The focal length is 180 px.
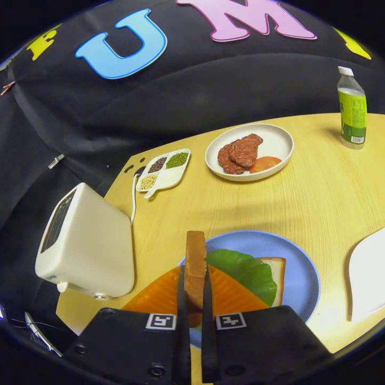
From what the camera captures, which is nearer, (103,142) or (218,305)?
(218,305)

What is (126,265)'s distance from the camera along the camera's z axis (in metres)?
0.248

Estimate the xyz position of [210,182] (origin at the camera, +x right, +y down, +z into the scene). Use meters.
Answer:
(0.037, -0.022, 0.352)

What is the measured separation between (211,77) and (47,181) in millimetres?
814

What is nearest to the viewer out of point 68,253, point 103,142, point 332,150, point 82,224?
point 68,253

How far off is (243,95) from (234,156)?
0.910 feet

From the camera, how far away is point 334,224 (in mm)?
180

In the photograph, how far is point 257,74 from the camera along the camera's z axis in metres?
0.362

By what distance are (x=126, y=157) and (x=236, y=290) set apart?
0.756 metres

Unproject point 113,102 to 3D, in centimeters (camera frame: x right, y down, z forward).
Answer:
(-28.6, -37.7, 50.9)

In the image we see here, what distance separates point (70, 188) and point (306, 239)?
0.916m

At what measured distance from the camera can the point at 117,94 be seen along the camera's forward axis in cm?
48.0

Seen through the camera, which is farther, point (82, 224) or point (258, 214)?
point (258, 214)

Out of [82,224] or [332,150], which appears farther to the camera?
[332,150]

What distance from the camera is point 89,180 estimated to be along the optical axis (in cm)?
79.1

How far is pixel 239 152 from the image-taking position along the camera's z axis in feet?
1.113

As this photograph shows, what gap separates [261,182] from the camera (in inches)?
11.55

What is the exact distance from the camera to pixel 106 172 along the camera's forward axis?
813 mm

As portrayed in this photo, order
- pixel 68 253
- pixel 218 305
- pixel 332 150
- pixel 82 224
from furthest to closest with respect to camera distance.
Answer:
pixel 332 150
pixel 82 224
pixel 68 253
pixel 218 305

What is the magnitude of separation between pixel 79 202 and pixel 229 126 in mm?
496

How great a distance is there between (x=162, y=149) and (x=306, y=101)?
518 mm

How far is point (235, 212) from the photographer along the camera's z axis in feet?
0.902

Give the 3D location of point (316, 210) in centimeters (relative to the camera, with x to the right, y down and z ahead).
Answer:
(18.0, 2.9, 20.8)
